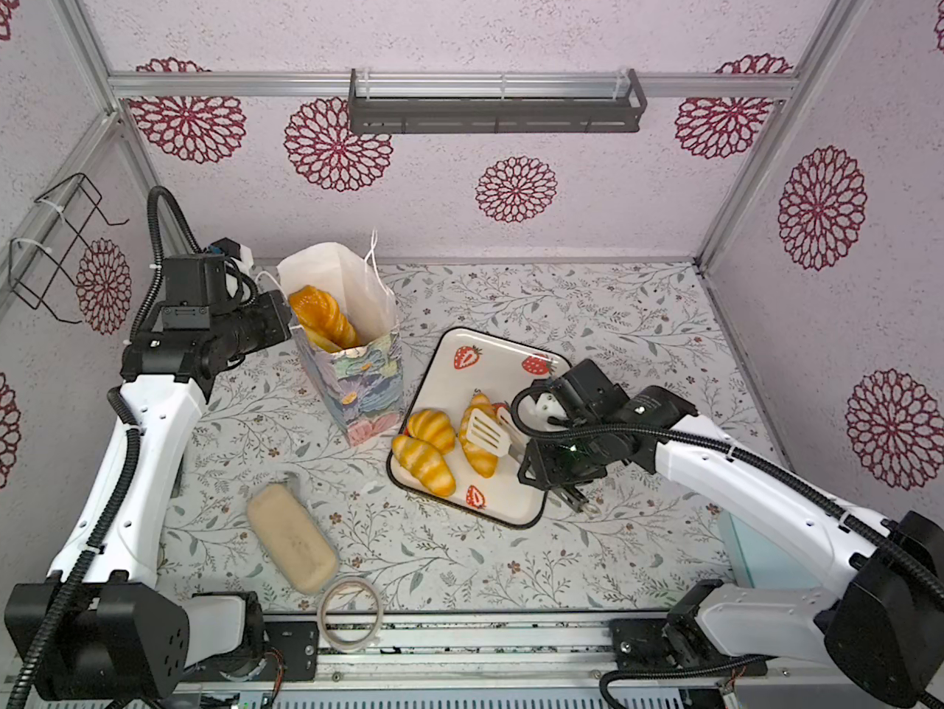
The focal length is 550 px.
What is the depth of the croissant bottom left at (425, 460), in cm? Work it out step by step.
Edge pixels: (394, 437), (456, 484)
Real size ≈ 12.5 cm
Size in pixels = sqrt((456 - 394)^2 + (484 - 437)^2) = 78 px
Depth = focal length * real size / size in pixels = 550 * 12.5 / 78 = 88.1 cm
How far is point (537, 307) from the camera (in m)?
1.164
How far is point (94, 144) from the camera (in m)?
0.900
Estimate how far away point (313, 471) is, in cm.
92.9
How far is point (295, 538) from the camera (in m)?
0.817
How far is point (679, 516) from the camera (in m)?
0.882
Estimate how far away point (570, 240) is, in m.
1.265
